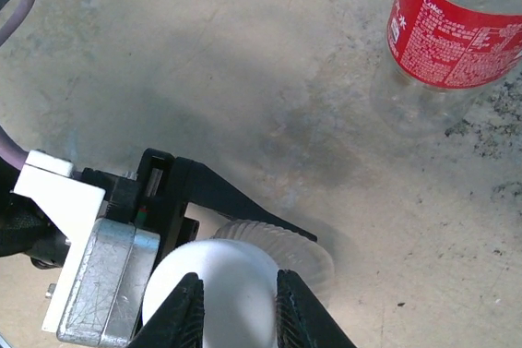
> Reading this image like a line of Arabic text, which would you reach first, the red-labelled bottle at [456, 22] or the green-labelled bottle at [286, 248]?
the red-labelled bottle
> If y coordinates were measured upward from the bottom edge of the photo, which of the red-labelled bottle at [456, 22] or the green-labelled bottle at [286, 248] would have the smaller y?
the green-labelled bottle
